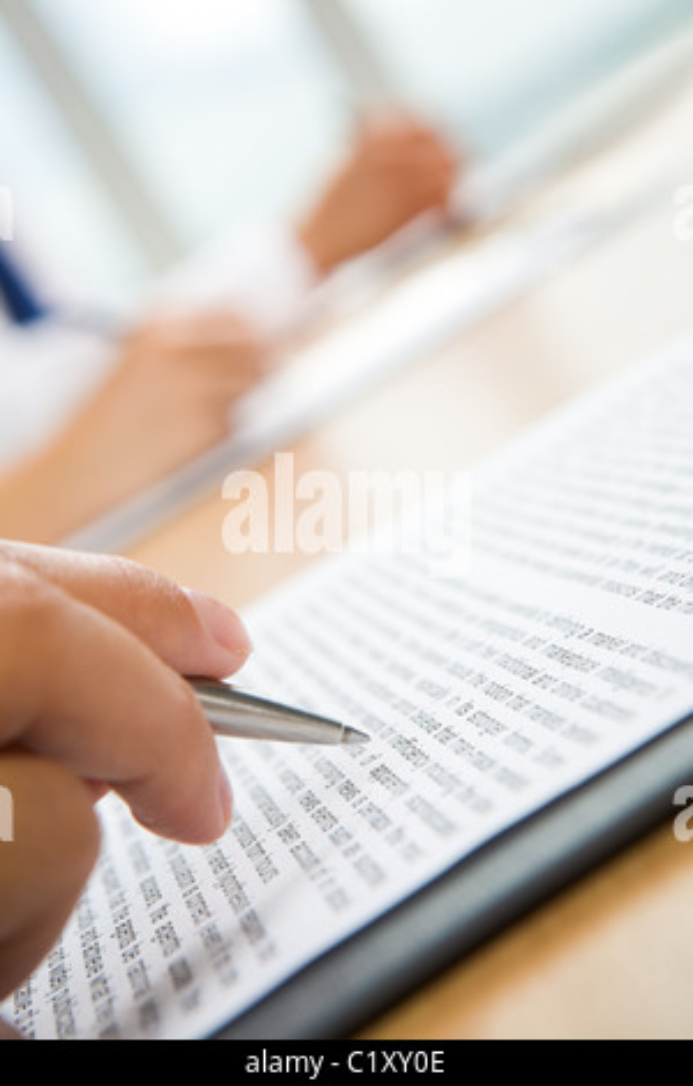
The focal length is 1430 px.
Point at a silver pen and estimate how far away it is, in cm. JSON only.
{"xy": [266, 717], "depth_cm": 26.9}
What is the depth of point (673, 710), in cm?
24.6
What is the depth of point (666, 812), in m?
0.242
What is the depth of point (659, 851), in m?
0.242
